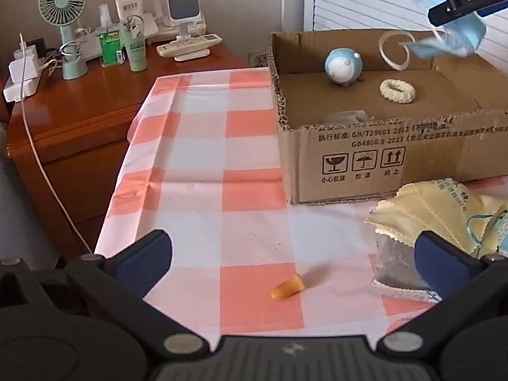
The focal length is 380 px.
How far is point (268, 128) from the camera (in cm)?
40.7
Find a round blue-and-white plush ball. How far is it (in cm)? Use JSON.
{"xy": [343, 62], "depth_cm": 43.9}
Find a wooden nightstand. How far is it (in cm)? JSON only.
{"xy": [78, 122], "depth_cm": 52.1}
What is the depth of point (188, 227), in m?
0.285
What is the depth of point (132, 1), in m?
0.603
